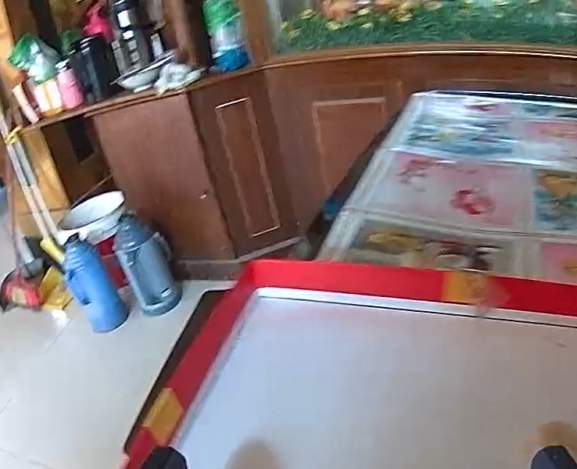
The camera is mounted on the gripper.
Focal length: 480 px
<question>Looking at this photo, is pixel (17, 218) or pixel (320, 399) farther from where the picture was taken? Reply in plain English.</question>
<answer>Depth comparison of pixel (17, 218) and pixel (320, 399): the farther is pixel (17, 218).</answer>
<question>Which one's further back, pixel (349, 405) or pixel (18, 7)? Reply in plain English.</question>
<answer>Of pixel (349, 405) and pixel (18, 7), the more remote from the camera is pixel (18, 7).</answer>
<question>Estimate depth: pixel (179, 102). Reply in plain English.</question>
<answer>The camera sees pixel (179, 102) at a depth of 4.5 feet.</answer>
<question>Which is further off, pixel (35, 83) or pixel (398, 154)? Reply in plain English.</question>
<answer>Ranking pixel (35, 83) and pixel (398, 154) by depth, the farther comes out as pixel (35, 83).</answer>
<question>If you stretched a string from pixel (18, 7) straight to pixel (398, 154), how long would it be? Reply in plain English.</question>
<answer>From pixel (18, 7) to pixel (398, 154) it is 5.9 feet.</answer>
<question>How much is the distance from pixel (320, 399) to pixel (17, 218)? Reply in plain English.</question>
<answer>The actual distance between pixel (320, 399) and pixel (17, 218) is close to 7.1 feet.</answer>
